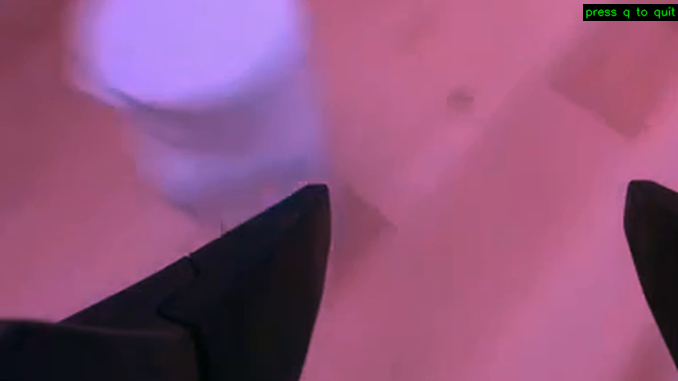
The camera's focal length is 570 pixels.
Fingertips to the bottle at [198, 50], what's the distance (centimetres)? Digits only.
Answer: 6.0
